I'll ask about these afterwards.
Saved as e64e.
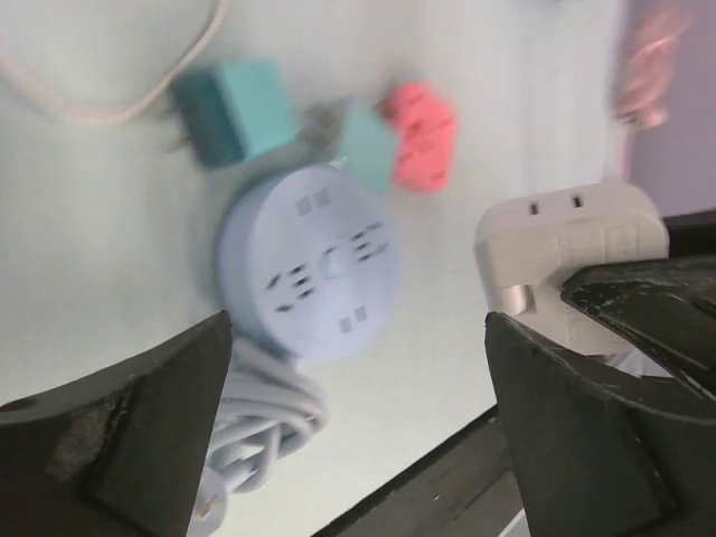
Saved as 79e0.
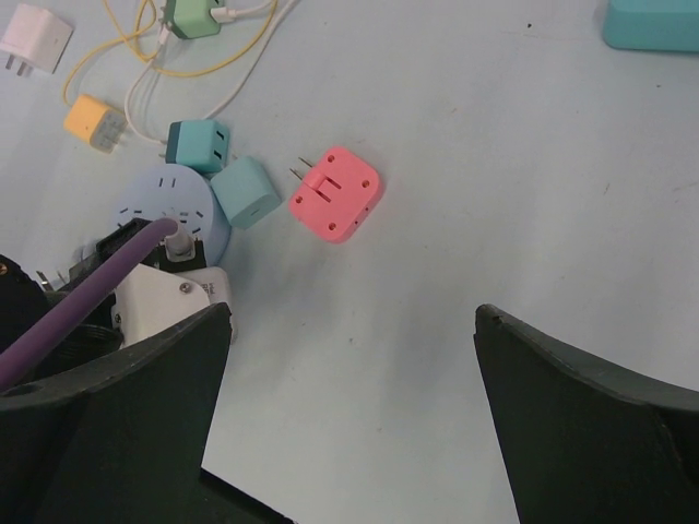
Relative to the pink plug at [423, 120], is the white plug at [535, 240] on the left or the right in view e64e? Right
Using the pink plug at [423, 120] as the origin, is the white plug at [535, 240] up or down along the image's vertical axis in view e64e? Down
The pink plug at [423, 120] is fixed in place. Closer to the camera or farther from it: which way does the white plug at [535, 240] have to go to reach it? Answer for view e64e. Farther
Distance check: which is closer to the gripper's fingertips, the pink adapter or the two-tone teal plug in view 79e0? The pink adapter
